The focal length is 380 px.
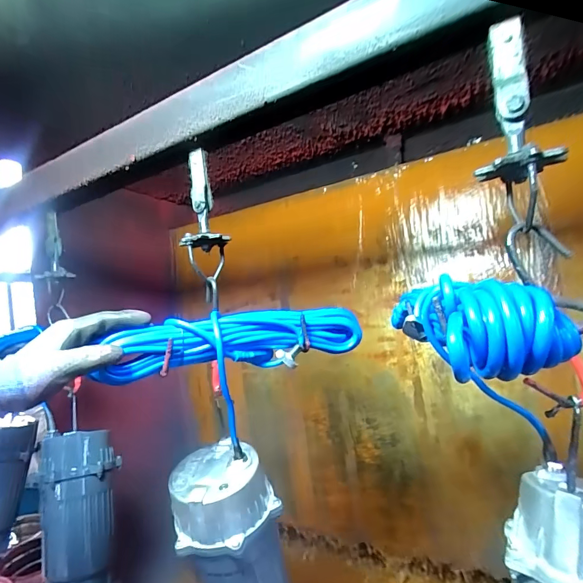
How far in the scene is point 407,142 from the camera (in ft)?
4.341

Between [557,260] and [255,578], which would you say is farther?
[557,260]

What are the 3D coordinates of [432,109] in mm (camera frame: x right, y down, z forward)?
(401, -519, 1148)

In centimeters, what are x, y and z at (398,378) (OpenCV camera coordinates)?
(33.0, 27.0, 119.5)

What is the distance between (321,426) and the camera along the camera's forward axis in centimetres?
131.7

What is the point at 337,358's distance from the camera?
1303mm

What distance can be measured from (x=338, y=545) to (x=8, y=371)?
1468 mm

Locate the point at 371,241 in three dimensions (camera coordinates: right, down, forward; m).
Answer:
(0.253, -0.157, 1.249)

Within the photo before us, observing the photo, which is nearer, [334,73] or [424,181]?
[334,73]

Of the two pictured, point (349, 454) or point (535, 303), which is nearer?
point (535, 303)

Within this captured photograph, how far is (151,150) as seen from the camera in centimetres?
59.2

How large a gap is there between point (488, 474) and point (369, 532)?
0.460 m

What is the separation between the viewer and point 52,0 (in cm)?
64.7

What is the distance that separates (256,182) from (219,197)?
0.192 metres

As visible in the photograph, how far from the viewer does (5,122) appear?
0.846 m

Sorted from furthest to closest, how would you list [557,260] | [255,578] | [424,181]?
[424,181] → [557,260] → [255,578]

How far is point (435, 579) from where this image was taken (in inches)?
53.08

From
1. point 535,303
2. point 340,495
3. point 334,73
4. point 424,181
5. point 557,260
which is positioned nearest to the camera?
point 535,303

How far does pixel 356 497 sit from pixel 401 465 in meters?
0.217

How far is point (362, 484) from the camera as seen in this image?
1.271m

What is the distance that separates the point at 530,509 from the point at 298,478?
3.265 feet

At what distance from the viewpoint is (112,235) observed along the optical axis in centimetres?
157.3

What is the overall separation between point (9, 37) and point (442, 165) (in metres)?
1.059
